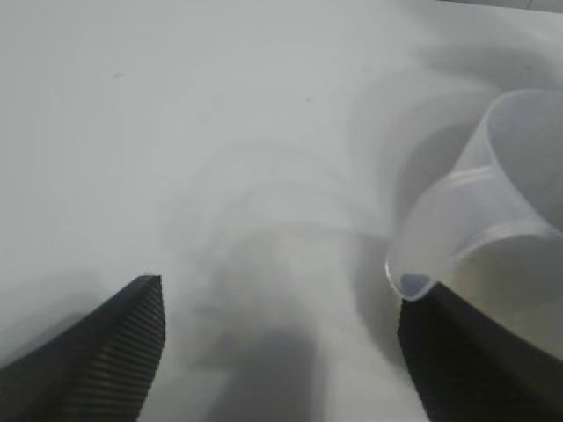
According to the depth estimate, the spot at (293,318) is sixteen centimetres from the camera.
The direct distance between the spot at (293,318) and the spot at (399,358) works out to four centimetres.
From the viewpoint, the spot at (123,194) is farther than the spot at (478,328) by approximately nine centimetres.
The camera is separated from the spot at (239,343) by fifteen centimetres.
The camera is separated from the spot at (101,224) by seventeen centimetres.
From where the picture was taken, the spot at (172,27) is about twenty-six centimetres away.
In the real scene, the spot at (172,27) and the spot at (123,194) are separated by twelve centimetres, point to point.
